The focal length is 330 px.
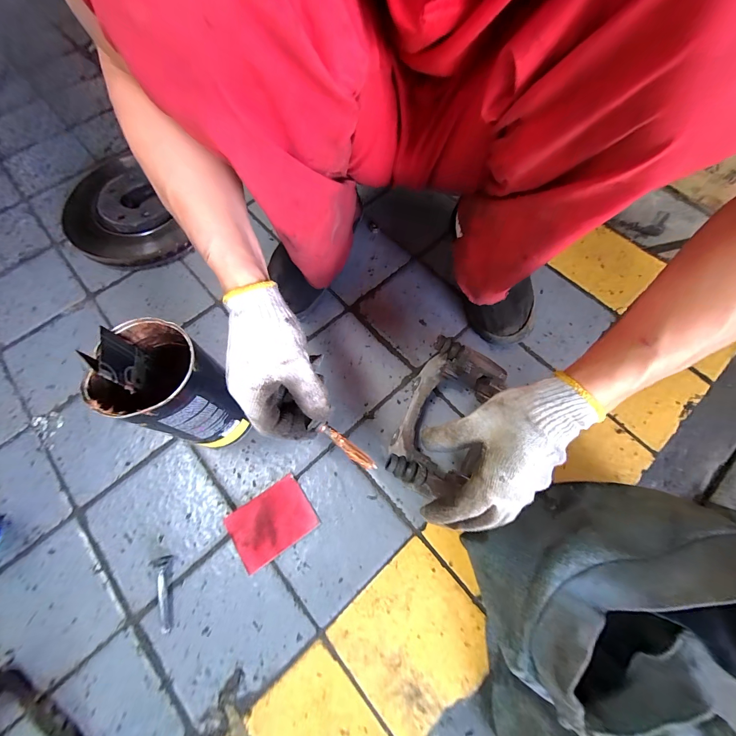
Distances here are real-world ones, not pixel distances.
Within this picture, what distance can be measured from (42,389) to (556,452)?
0.686 m

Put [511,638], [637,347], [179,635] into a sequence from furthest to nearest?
[179,635]
[511,638]
[637,347]

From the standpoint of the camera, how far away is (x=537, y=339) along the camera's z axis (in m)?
0.512

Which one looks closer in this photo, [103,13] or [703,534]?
[103,13]

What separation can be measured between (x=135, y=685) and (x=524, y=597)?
1.418ft

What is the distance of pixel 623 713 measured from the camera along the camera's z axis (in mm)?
288

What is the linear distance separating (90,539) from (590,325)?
765 millimetres

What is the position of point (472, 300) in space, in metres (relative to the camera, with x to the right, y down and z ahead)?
(0.148, -0.096, 0.462)

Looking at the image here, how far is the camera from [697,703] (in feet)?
0.885

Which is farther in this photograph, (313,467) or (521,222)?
(313,467)

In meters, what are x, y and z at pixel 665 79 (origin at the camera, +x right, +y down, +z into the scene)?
(0.141, -0.136, 0.154)

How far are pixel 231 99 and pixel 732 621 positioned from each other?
549 mm

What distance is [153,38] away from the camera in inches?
6.45

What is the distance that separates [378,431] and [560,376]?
0.241m

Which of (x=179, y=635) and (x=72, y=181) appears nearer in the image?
(x=179, y=635)

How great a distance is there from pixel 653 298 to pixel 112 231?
774 mm

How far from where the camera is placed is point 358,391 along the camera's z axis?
0.480 m

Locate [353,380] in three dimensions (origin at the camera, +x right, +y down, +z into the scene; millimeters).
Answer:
(-22, 19, 488)

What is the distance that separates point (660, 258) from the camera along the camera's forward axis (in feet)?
1.865

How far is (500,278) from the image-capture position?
384 mm

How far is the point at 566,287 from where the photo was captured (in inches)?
21.56

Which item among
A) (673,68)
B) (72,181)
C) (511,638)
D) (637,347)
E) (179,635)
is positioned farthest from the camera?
(72,181)

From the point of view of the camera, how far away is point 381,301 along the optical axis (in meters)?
0.539
